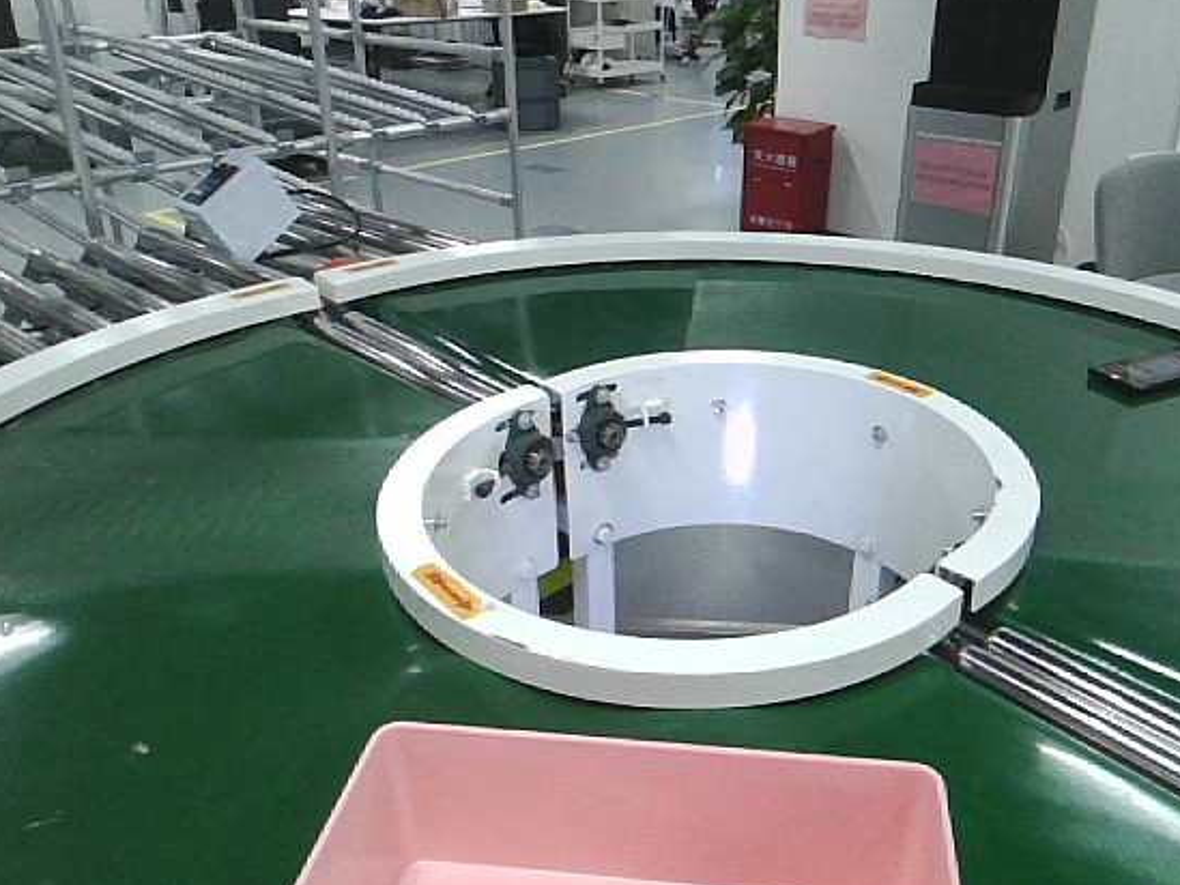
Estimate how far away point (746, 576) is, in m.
2.380
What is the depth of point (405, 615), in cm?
87.9
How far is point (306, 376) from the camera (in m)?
1.356
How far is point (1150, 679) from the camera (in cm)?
82.0
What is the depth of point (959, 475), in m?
1.118
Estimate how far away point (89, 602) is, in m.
0.900
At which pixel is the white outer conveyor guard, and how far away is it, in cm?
(16, 383), 121.8 cm
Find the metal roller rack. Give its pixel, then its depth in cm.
(319, 93), 239.5 cm
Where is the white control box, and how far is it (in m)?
(241, 207), 1.906 m
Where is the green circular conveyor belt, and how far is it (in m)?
(198, 634), 0.869 m
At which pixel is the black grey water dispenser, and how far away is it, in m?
(987, 164), 3.312 m
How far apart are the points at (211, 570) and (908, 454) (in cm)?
73.3
